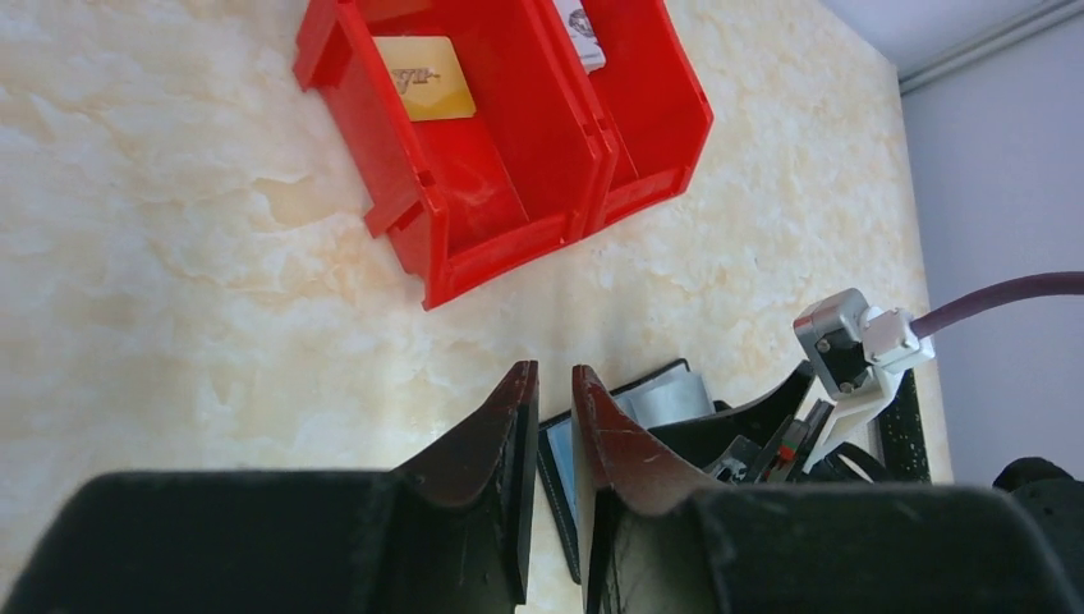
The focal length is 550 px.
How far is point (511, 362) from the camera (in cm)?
35.4
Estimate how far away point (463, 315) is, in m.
0.34
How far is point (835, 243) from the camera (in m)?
0.62
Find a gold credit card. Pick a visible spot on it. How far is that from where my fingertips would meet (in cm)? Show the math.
Where the fingertips would meet: at (551, 379), depth ≈ 14.9 cm
Gold credit card: at (419, 56), depth ≈ 34.5 cm
Ahead = object depth − fingertip depth = 34.5 − 14.9 = 19.6 cm
Right of the fingertips ≈ -8.2 cm
Down from the fingertips ≈ -17.6 cm
Distance = √(ahead² + right² + down²) = √(19.6² + (-8.2)² + (-17.6)²) = 27.6 cm
